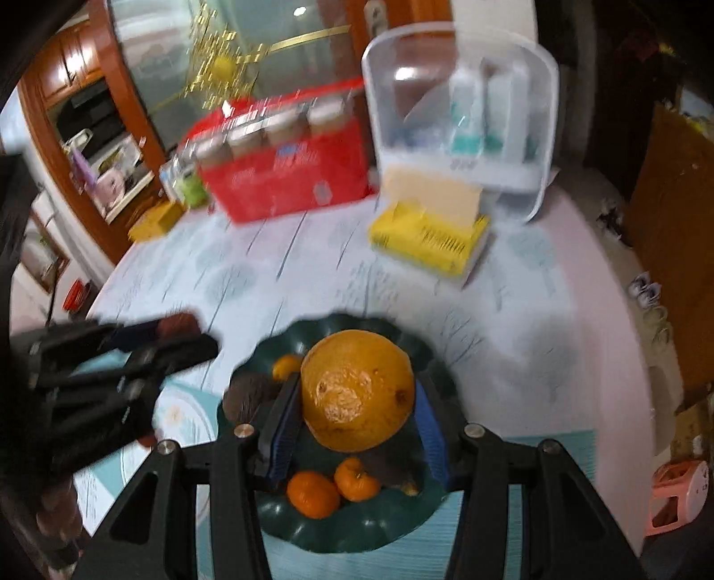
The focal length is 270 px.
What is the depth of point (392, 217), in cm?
32.6
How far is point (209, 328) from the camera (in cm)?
34.8
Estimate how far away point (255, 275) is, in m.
0.392
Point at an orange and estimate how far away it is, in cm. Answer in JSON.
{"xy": [358, 379], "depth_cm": 10.2}
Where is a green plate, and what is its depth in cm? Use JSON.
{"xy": [363, 526], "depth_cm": 17.0}
